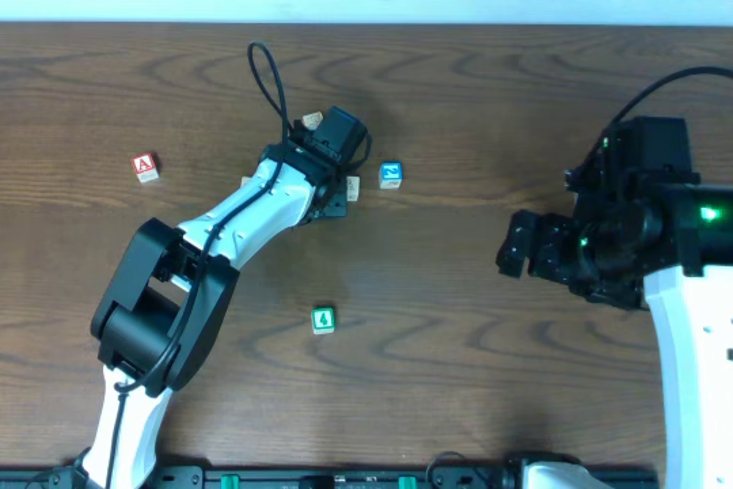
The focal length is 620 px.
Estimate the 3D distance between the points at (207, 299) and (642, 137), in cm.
37.2
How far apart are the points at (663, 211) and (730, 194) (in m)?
0.047
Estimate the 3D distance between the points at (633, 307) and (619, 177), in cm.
17.0
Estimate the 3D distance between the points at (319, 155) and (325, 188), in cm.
6.9
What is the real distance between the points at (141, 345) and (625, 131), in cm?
44.3
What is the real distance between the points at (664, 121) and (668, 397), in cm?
21.7
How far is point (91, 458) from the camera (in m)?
0.653
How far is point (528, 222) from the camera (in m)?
0.623
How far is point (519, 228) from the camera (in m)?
0.620
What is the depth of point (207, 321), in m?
0.502
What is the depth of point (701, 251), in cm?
41.6
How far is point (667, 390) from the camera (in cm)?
43.9
